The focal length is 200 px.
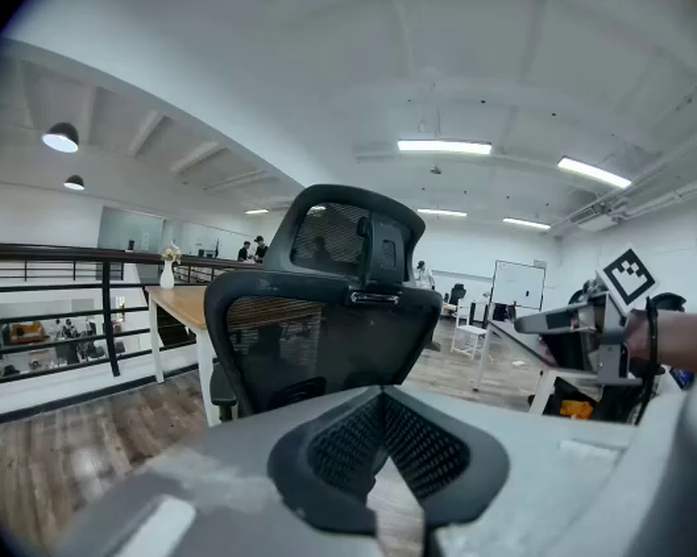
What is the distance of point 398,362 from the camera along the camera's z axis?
489mm

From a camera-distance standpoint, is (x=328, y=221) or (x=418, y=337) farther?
(x=418, y=337)

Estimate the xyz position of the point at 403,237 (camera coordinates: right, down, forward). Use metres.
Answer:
(0.116, -0.088, 0.404)

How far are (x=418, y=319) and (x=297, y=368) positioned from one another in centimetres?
29.8

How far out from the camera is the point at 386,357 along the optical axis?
1.524 feet

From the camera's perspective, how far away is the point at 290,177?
263.2cm

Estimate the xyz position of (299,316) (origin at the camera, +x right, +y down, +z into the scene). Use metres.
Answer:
(-0.086, 0.066, 0.342)

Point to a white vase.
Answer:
(169,270)

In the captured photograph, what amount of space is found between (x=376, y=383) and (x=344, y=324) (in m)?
0.233

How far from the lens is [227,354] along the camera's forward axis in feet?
0.978

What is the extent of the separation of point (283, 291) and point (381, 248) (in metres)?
0.158

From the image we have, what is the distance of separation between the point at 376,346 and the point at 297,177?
2.950m

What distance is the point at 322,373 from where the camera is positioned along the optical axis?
0.410 m

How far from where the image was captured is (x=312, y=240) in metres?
0.339

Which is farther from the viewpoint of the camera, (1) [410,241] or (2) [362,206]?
(1) [410,241]

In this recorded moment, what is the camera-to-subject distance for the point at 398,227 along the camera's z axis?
0.369 meters

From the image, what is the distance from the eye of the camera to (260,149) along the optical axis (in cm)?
207.4
